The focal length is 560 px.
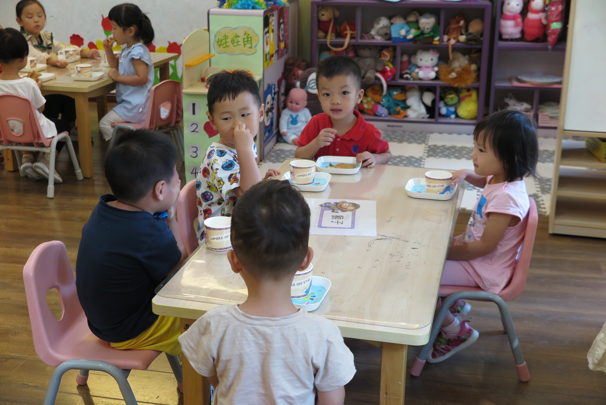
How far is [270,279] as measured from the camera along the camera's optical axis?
0.94 meters

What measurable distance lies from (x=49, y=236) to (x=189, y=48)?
4.56 feet

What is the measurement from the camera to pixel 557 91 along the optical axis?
4.74 m

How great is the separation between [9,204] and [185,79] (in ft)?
4.15

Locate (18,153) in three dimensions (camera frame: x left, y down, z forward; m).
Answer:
(1.92, -0.33, 3.82)

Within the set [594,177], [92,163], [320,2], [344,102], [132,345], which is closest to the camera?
[132,345]

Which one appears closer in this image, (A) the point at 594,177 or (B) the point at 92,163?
(A) the point at 594,177

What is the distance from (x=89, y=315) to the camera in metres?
1.41

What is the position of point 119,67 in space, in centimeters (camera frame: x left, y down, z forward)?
(124, -91, 380)

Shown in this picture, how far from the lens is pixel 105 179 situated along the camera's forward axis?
12.3 ft

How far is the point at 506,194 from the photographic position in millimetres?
1630

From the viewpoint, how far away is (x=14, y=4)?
17.8ft

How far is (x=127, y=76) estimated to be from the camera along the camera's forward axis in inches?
146

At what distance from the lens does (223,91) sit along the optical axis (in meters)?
1.74

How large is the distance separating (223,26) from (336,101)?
1751mm

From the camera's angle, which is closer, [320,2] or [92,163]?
[92,163]

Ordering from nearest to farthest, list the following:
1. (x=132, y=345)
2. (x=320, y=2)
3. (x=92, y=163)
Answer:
(x=132, y=345)
(x=92, y=163)
(x=320, y=2)

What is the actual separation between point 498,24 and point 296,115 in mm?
1718

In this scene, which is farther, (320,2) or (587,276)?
(320,2)

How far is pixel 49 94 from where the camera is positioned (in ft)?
12.4

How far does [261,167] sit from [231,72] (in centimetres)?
208

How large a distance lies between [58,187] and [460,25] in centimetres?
321

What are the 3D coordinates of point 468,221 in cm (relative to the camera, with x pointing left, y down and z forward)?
(-79, 9, 268)
